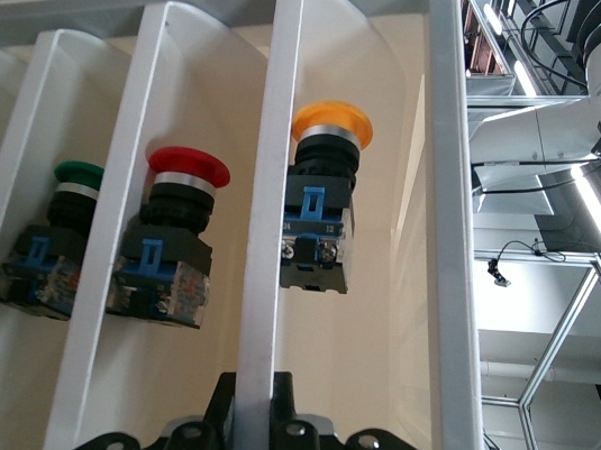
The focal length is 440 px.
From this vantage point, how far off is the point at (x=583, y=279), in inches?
about 70.7 in
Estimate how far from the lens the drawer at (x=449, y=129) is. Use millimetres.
about 163 mm
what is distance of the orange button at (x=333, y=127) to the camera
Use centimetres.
about 18.0 cm
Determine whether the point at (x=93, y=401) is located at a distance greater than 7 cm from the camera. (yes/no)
yes
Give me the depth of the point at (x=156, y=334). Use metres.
about 0.188 m
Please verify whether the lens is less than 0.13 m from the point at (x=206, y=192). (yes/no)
no
